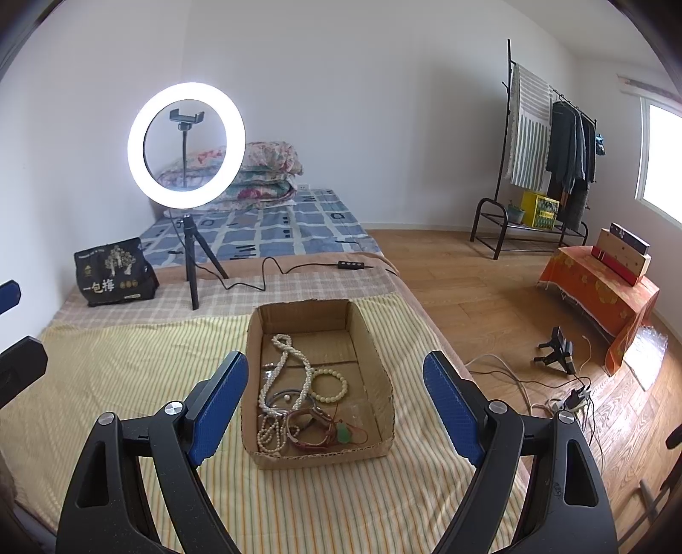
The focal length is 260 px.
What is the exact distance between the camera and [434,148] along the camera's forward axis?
1.639 metres

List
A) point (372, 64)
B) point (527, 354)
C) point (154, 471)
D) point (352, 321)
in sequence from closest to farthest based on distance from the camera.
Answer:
point (154, 471), point (352, 321), point (527, 354), point (372, 64)

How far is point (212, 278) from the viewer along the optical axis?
0.613 meters

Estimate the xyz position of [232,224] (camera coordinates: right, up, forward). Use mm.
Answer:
(-427, 243, 1009)

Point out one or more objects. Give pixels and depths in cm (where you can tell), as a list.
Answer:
- white pearl necklace (294, 353)
- pale bead bracelet (328, 385)
- brown leather watch strap (307, 426): 29.8 cm
- small tripod (559, 347)
- black snack bag (113, 272): 46.7 cm
- green pendant (343, 432): 28.9 cm

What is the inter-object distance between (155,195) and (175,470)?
553 millimetres

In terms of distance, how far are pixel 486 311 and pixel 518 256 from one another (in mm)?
982

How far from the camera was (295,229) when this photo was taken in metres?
0.973

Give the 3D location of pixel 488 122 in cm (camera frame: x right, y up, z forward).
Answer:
(121.7, 129.2, 154.3)

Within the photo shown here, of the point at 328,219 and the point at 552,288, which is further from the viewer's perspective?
the point at 552,288

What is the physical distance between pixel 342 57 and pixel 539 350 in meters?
1.963

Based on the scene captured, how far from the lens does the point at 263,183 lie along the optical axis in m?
1.167

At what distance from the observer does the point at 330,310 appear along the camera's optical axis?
1.468 feet

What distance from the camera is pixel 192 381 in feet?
1.136

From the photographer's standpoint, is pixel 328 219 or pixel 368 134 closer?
pixel 328 219

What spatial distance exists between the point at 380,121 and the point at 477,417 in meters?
1.845

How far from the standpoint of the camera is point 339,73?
1289mm

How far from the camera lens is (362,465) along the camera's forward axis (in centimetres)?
25.7
